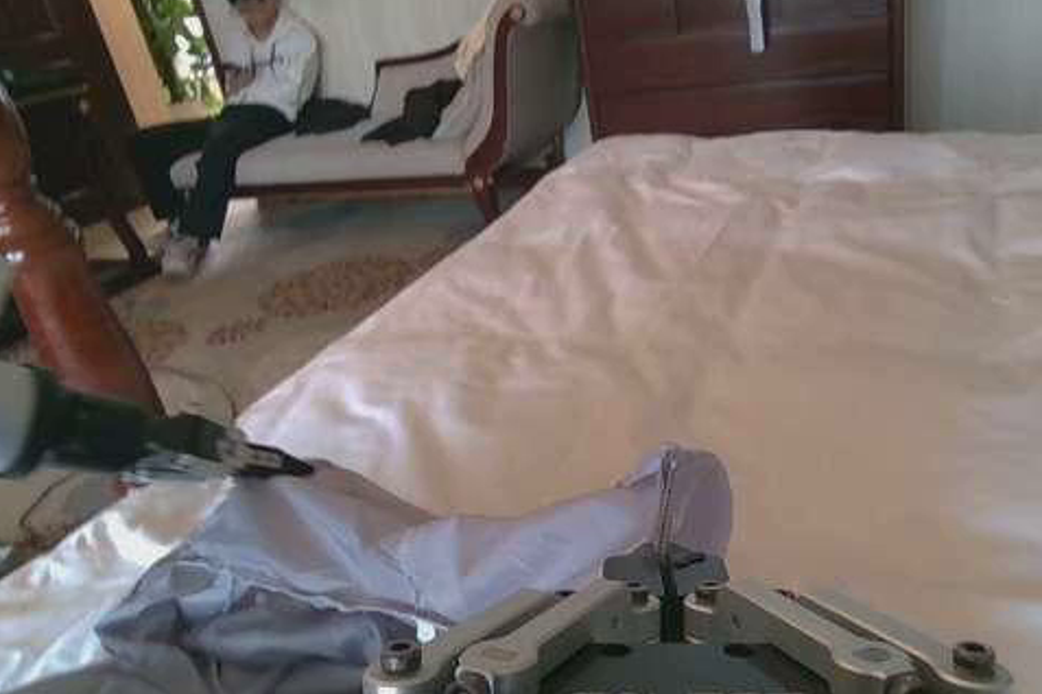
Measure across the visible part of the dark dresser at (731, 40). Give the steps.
Real size ≈ 114.4 cm
Opposite edges: (581, 45), (902, 36)
Size in pixels = √((902 - 581)² + (45 - 36)²) = 321 px
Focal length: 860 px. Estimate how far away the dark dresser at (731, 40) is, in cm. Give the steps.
Depth = focal length × real size / size in pixels = 860 × 114.4 / 321 = 306.5 cm
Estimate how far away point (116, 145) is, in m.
4.12
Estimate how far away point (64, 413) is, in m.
0.49
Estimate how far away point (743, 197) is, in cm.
136.3
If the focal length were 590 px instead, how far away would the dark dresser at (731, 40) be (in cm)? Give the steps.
Depth = focal length × real size / size in pixels = 590 × 114.4 / 321 = 210.3 cm
